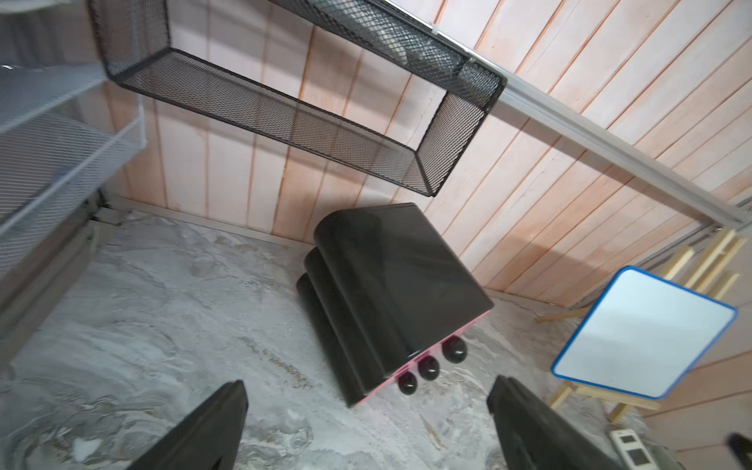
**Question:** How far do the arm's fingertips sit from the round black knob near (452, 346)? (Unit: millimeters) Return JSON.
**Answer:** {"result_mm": 236}

